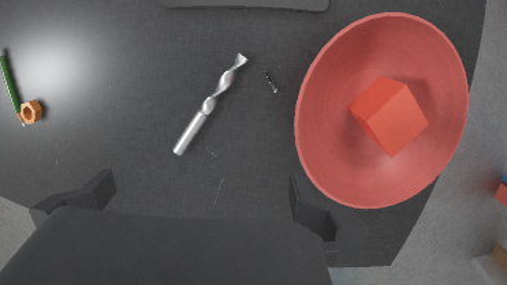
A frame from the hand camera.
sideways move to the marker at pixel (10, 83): 26 cm left.
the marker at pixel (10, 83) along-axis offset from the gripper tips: 11 cm.
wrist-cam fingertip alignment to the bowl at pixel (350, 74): 13 cm right, 5 cm up.
